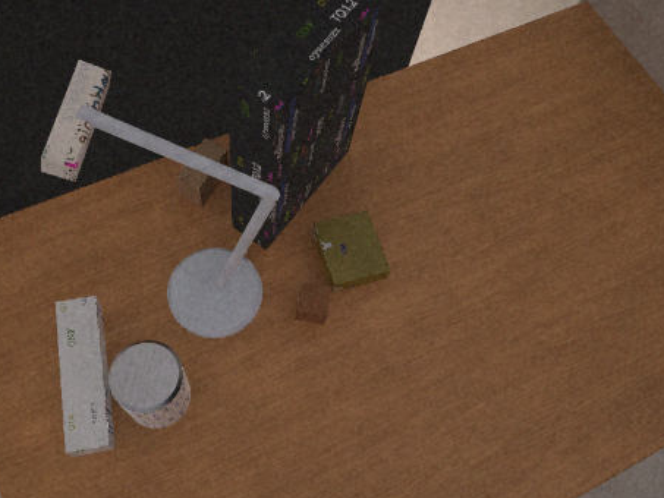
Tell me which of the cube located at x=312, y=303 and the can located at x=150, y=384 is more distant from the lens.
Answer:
cube
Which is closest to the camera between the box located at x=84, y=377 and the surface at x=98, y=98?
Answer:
surface at x=98, y=98
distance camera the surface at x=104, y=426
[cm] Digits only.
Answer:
66.7
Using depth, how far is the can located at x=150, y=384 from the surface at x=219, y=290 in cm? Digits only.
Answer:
16.2
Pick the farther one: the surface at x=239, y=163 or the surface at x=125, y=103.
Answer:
surface at x=125, y=103
